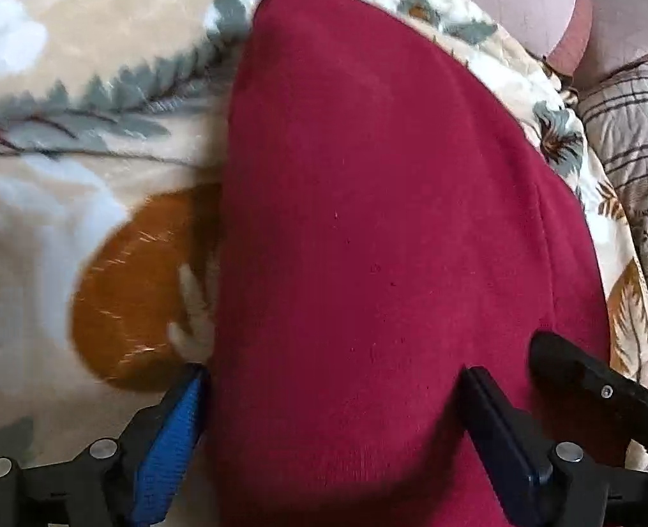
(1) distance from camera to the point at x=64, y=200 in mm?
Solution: Approximately 119 mm.
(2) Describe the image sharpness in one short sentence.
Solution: The image is somewhat soft and slightly blurry.
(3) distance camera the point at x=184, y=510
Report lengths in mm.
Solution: Approximately 95 mm.
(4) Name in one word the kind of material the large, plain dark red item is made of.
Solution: Fabric
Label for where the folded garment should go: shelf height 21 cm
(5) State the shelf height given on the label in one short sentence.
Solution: The shelf height is 21 cm.
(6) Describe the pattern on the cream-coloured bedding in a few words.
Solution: Printed leaves and plant shapes
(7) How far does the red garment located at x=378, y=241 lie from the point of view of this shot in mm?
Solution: Approximately 108 mm.
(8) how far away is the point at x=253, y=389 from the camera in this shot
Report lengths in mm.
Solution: Approximately 95 mm.
